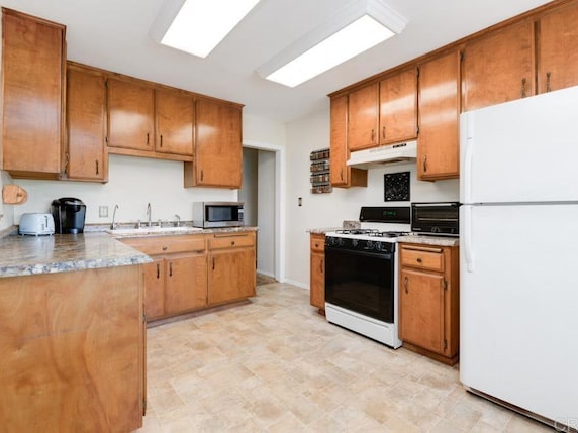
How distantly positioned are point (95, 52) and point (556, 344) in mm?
3822

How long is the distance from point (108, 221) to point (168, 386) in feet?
6.53

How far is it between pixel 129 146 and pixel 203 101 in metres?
1.01

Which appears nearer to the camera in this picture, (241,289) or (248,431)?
(248,431)

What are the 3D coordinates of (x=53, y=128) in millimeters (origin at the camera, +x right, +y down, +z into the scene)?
(-1720, -641, 2207)

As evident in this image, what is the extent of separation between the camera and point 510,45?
2.08 meters

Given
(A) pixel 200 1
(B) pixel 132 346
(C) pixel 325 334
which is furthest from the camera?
(C) pixel 325 334

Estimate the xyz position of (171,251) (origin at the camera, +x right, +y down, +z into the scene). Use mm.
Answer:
(-1176, 355, 3007)

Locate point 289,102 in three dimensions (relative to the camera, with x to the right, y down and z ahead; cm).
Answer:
(1, -142, 372)

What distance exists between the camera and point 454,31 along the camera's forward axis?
2198mm

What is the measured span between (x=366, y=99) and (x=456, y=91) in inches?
35.4

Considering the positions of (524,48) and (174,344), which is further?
(174,344)

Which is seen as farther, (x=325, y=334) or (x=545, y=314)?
(x=325, y=334)

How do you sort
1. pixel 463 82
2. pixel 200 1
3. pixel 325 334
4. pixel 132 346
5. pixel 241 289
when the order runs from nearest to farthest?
pixel 132 346 → pixel 200 1 → pixel 463 82 → pixel 325 334 → pixel 241 289

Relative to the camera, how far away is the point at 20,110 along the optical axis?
2.10 metres

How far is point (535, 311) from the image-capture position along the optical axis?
5.12 feet

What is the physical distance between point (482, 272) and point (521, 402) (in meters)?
0.71

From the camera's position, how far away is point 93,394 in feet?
4.30

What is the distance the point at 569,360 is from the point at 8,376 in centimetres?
247

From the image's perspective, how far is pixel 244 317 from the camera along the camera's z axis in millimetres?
3165

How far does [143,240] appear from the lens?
2.85 meters

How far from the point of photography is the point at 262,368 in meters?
2.14

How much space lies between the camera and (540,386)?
1.54m
